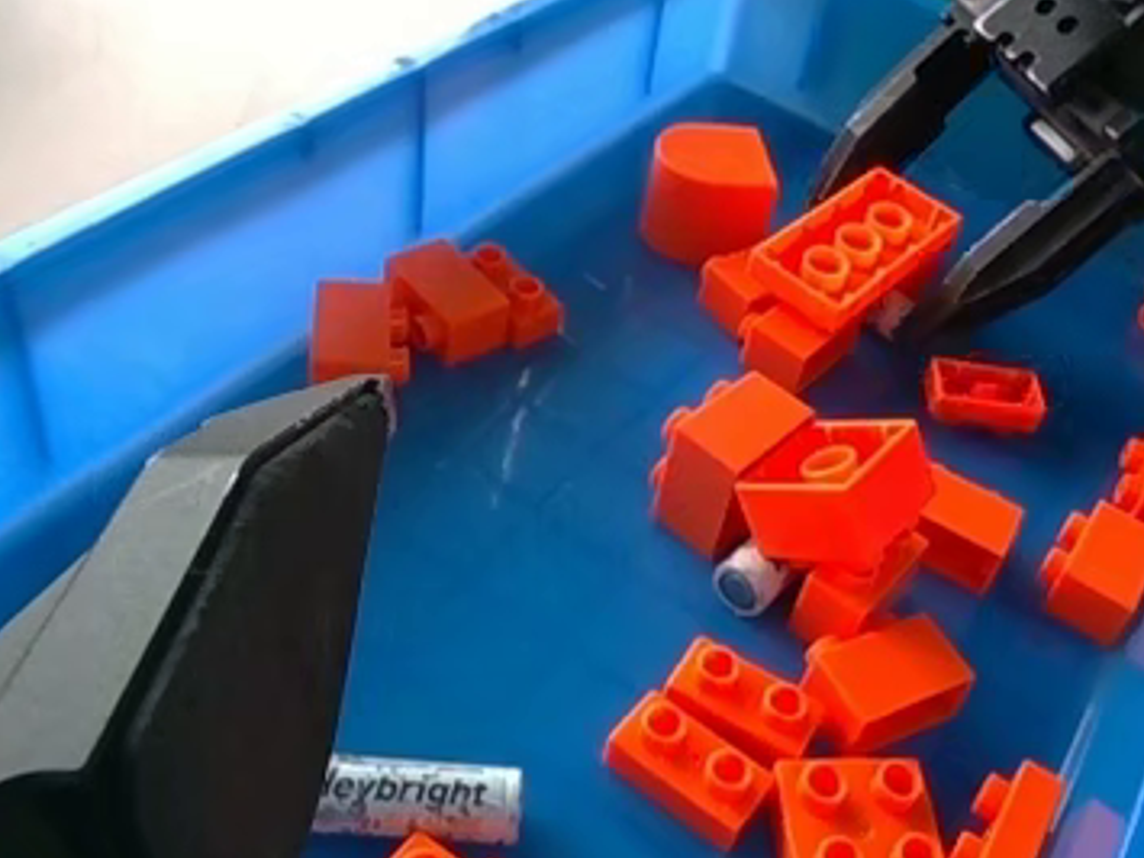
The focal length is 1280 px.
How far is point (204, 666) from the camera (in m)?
0.07
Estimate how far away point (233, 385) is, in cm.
28.2
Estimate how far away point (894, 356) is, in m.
0.35
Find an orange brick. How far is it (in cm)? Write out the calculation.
Pixel: (887, 685)
Opposite edges: (869, 633), (912, 734)
Apparent span = √((912 − 869)² + (734 − 633)²) = 110 px
Real span ≈ 2.1 cm
Distance from the camera = focal length × real span ÷ apparent span = 1280 × 2.1 ÷ 110 = 24.4 cm
